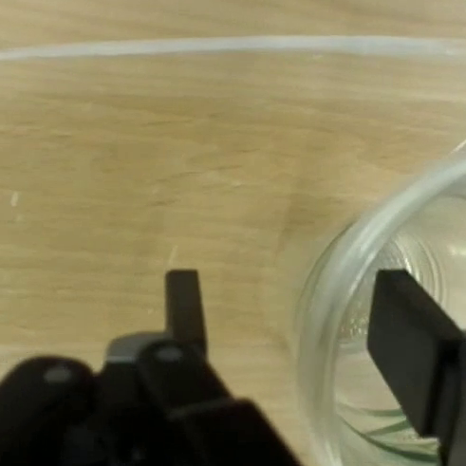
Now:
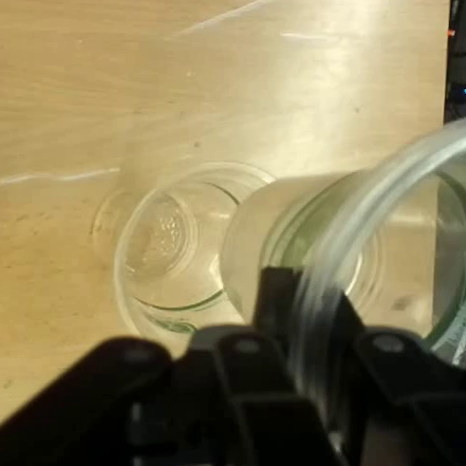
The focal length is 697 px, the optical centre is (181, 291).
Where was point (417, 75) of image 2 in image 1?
out of view
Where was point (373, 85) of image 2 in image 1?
out of view
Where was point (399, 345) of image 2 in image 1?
on the gripper
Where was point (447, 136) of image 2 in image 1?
moved
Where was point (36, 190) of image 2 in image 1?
out of view
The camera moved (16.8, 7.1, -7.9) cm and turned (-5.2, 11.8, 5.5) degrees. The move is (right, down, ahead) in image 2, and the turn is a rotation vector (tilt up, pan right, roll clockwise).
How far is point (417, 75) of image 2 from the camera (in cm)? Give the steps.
Same point in image 1: out of view, so can't triangulate
Estimated depth ≈ 44.3 cm
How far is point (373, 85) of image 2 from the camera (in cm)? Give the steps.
Same point in image 1: out of view, so can't triangulate
Estimated depth ≈ 43.4 cm
